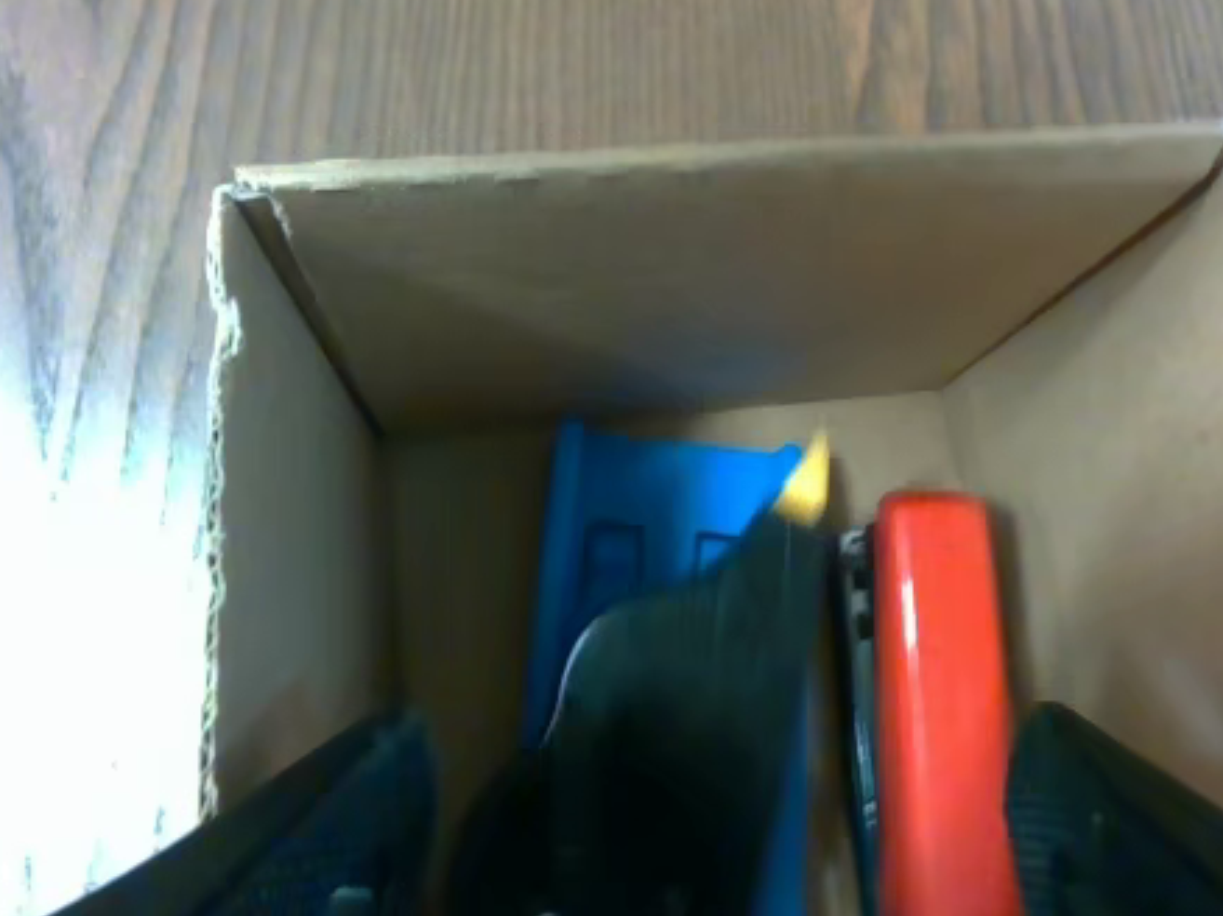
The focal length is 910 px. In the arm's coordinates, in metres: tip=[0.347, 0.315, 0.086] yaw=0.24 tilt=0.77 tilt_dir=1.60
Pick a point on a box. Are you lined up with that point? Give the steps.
Box: at (1031, 305)
Spot straight below the gripper: (645, 766)
Gap right in the image ≈ 0.071 m
Gap up in the image ≈ 0.083 m
Image right, in the arm's axes = (cos(yaw), sin(yaw)) = (cos(0.24), sin(0.24)) = (0.971, 0.238)
Image up, in the arm's axes = (-sin(yaw), cos(yaw)) = (-0.238, 0.971)
Move = gap right × image right + gap up × image up = 0.071 × (0.971, 0.238) + 0.083 × (-0.238, 0.971) = (0.049, 0.097) m
Target = tip + move = (0.347, 0.315) + (0.049, 0.097) = (0.396, 0.412) m
Length of the move = √(0.049² + 0.097²) = 0.109 m
Lined up (within 0.02 m)? 0.109 ≥ 0.02, so no
